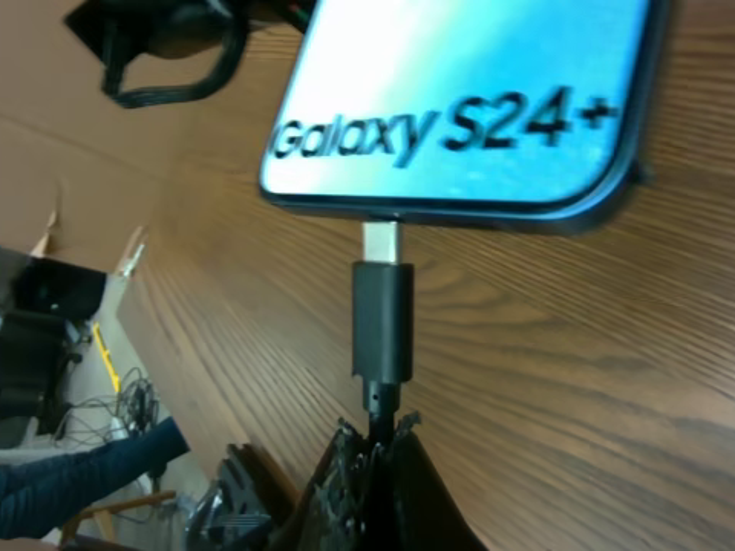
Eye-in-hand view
What depth would a depth sensor at the camera report for pixel (662, 352)?
A: 0.219 metres
B: 0.102 metres
C: 0.471 metres

A

Figure out whether pixel (75, 427) or pixel (6, 143) is nearer the camera.
A: pixel (6, 143)
B: pixel (75, 427)

A

dist pixel (144, 234) to pixel (75, 427)?
A: 0.780 metres
B: 3.100 metres
C: 1.554 metres

B

Give me the difference in range between pixel (144, 234) and pixel (420, 291), the first being farther.
A: 0.103 metres
B: 0.385 metres
C: 0.199 metres

B

distance from camera to pixel (190, 234)?
A: 4.289 metres
B: 2.244 metres
C: 0.614 metres
D: 1.174 metres

C

Report the point-to-point distance between pixel (613, 184) and pixel (662, 352).
A: 0.050 metres
B: 0.099 metres
C: 0.025 metres
D: 0.197 metres

D

How far is pixel (190, 234) to pixel (420, 291)?
A: 0.382 metres
B: 1.345 metres
C: 0.717 metres
D: 2.523 metres

A

How far off is pixel (613, 184) from whoever took this picture?
A: 0.033 metres
B: 0.059 metres

B

